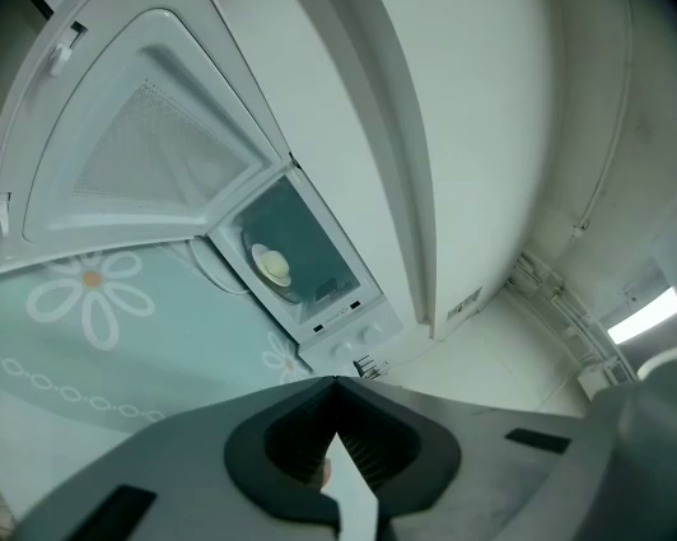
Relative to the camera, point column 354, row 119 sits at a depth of 0.6 m.
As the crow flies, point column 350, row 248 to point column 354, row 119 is 0.6 m.
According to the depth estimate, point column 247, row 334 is 0.3 m from the camera.
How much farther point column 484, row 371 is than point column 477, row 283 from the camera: 0.4 m.
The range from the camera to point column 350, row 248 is 0.4 m.
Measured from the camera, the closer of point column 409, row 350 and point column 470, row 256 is point column 470, row 256.
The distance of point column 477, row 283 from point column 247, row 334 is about 2.6 m.
